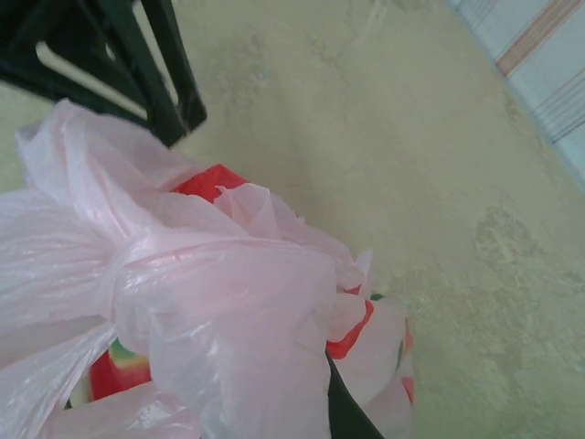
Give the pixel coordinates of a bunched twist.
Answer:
[119,265]

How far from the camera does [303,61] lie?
446mm

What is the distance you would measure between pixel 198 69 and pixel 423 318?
352 millimetres

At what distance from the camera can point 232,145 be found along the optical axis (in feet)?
1.21

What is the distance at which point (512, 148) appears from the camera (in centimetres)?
46.2

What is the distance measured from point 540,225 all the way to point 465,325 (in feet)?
0.57

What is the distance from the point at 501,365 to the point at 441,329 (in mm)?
64

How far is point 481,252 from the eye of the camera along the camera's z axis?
37.9cm

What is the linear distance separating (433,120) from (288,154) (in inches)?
8.02

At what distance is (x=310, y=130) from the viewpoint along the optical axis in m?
0.40

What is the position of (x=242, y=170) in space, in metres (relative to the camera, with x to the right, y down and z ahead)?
(-0.047, -0.046, 0.359)

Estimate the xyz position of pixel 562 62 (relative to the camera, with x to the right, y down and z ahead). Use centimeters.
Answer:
(36.6, -20.8, 48.0)

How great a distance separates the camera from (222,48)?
426 millimetres

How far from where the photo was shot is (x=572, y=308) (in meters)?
0.37

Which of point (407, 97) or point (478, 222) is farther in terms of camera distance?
point (407, 97)

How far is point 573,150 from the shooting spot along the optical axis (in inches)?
19.28

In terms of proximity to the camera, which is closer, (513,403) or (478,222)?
(513,403)

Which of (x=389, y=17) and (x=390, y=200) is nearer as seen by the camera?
(x=390, y=200)
